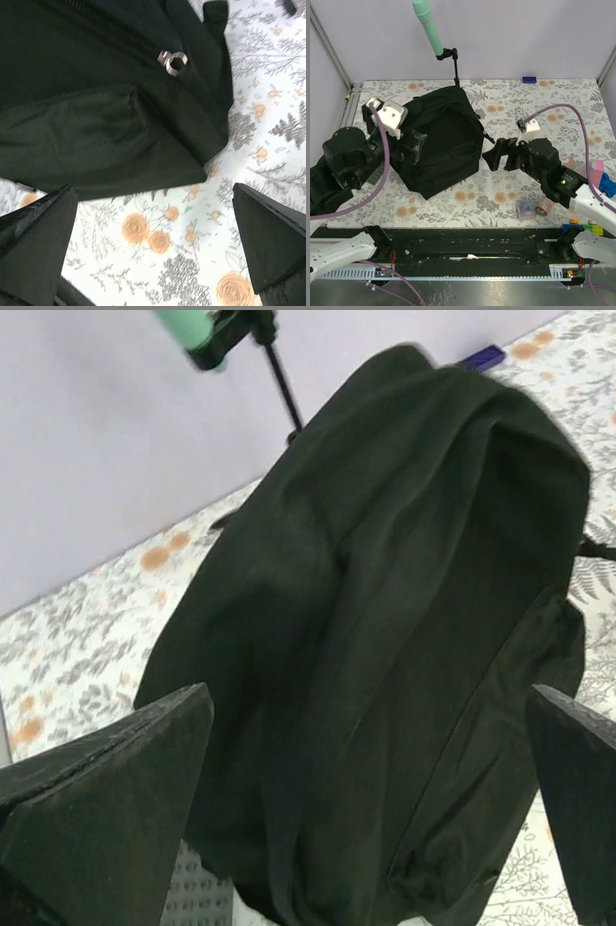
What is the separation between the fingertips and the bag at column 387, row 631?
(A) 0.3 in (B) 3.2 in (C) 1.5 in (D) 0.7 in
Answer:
C
